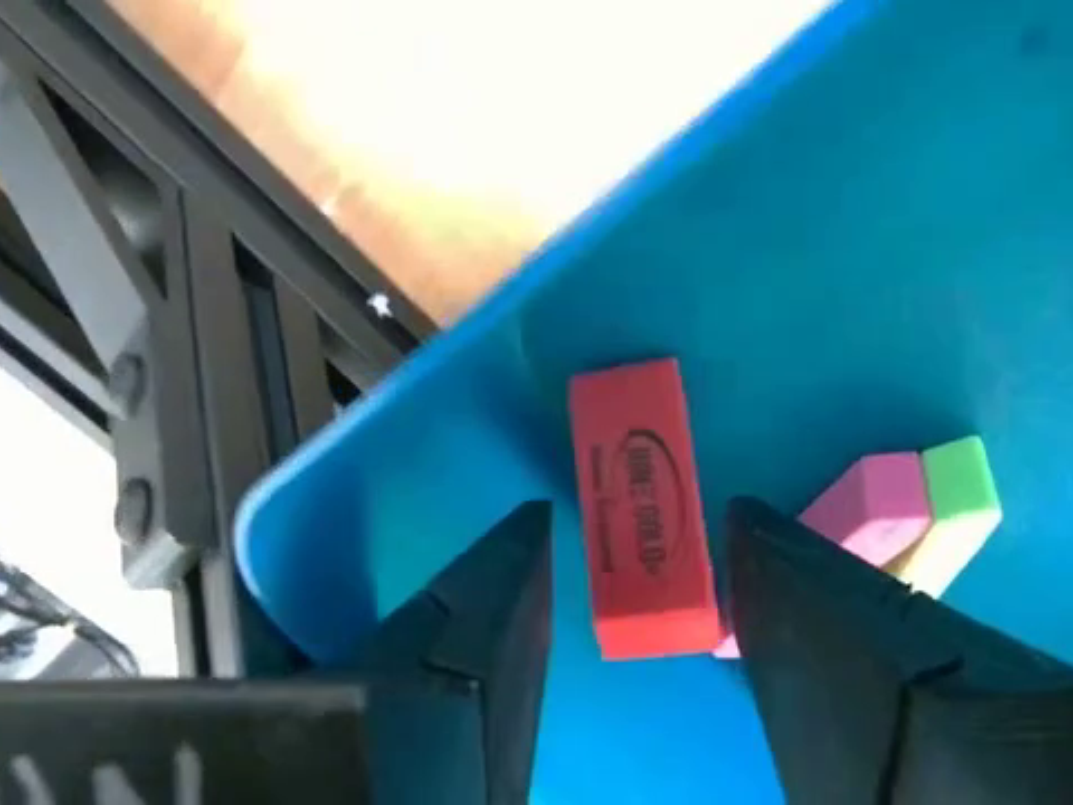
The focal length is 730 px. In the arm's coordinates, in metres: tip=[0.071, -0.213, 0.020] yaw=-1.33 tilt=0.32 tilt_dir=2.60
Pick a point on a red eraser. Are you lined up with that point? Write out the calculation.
Red eraser: at (644, 537)
Spot straight below the gripper: (632, 525)
Offset right in the image ≈ 0.001 m
Offset up in the image ≈ -0.002 m
Image right, in the arm's axes = (cos(yaw), sin(yaw)) = (cos(-1.33), sin(-1.33)) = (0.238, -0.971)
Image up, in the arm's axes = (-sin(yaw), cos(yaw)) = (0.971, 0.238)
Move = offset right × image right + offset up × image up = 0.001 × (0.238, -0.971) + (-0.002) × (0.971, 0.238) = (-0.002, -0.001) m
Goal = tip + move = (0.071, -0.213) + (-0.002, -0.001) = (0.069, -0.214) m
Length of the move = √((-0.002)² + (-0.001)²) = 0.002 m
Lined up (within 0.02 m)? 0.002 < 0.02, so yes
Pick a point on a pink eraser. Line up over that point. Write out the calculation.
Pink eraser: at (870, 508)
Spot straight below the gripper: (632, 525)
Offset right in the image ≈ 0.038 m
Offset up in the image ≈ -0.006 m (measured in the arm's xy plane; from this camera angle, the point appears above the landing spot)
Image right, in the arm's axes = (cos(yaw), sin(yaw)) = (cos(-1.33), sin(-1.33)) = (0.238, -0.971)
Image up, in the arm's axes = (-sin(yaw), cos(yaw)) = (0.971, 0.238)
Move = offset right × image right + offset up × image up = 0.038 × (0.238, -0.971) + (-0.006) × (0.971, 0.238) = (0.003, -0.038) m
Goal = tip + move = (0.071, -0.213) + (0.003, -0.038) = (0.074, -0.251) m
Length of the move = √(0.003² + (-0.038)²) = 0.038 m
Lined up to begin with (within 0.02 m)? 0.038 ≥ 0.02, so no
